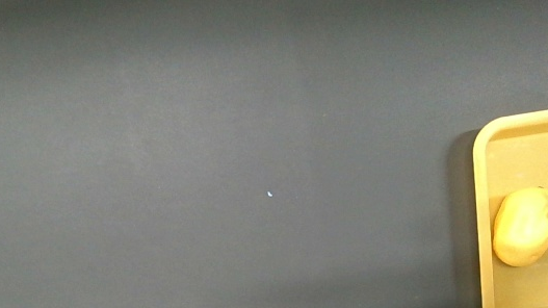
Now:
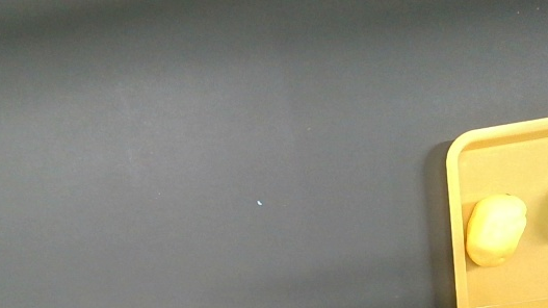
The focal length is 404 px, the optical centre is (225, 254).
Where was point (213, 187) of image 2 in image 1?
[221, 177]
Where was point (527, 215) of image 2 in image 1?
out of view
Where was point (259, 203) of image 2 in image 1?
[269, 194]
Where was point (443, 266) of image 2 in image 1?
[467, 265]
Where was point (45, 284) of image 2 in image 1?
[39, 278]
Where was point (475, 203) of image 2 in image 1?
[504, 197]
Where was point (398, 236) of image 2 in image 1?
[419, 232]
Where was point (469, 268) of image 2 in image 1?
[496, 268]
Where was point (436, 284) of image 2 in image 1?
[459, 284]
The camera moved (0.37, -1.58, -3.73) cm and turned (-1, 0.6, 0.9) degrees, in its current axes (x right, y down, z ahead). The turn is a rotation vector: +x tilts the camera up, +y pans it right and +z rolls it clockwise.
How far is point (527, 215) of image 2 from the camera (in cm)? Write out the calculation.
Same point in image 1: out of view, so can't triangulate
Depth by eye ≈ 52.7 cm
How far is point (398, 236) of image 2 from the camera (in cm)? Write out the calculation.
Same point in image 1: (419, 232)
Lens distortion: small
Corrected for the turn = (419, 232) rotated by (1, -0.6, -0.9) degrees = (414, 222)
Disparity in x = 414 - 398 = 16 px
Pixels from centre = 414 - 225 = 189 px
Depth = (focal length × move right - pixels from centre × move ahead) / disparity = (404 × 0.37 - 189 × (-3.73)) / 16 = (149.48 - (-704.97)) / 16 = 854.45 / 16 = 53.4 cm
